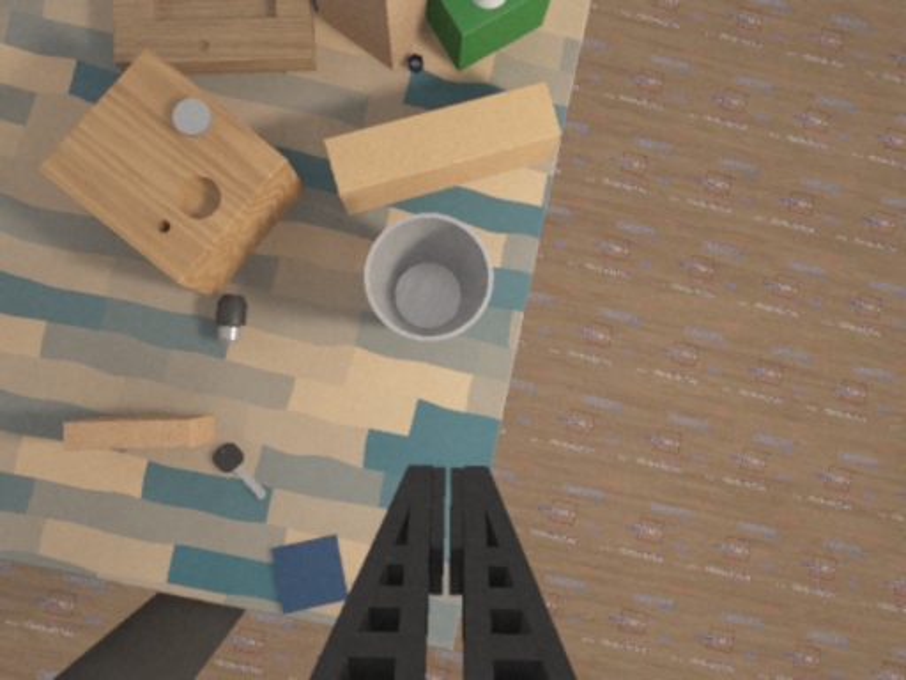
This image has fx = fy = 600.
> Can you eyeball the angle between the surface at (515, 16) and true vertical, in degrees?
1 deg
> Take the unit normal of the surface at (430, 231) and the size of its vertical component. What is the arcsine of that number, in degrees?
8 deg
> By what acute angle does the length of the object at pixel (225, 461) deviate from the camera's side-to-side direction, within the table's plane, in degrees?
48 deg
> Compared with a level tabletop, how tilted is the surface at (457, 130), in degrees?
0 deg
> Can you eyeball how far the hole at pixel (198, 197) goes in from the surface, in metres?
0.01m
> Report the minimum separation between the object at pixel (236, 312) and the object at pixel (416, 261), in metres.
0.11m
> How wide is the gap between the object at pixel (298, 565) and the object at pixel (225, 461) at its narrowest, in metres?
0.04m
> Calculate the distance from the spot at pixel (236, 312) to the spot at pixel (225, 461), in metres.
0.12m
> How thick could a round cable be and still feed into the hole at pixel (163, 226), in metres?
0.01m
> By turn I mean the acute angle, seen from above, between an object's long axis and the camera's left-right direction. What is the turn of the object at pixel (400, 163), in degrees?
16 deg
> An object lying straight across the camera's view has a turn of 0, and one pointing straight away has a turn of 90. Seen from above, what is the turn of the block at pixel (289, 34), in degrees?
3 deg
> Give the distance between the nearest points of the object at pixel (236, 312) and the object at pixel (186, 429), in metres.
0.06m
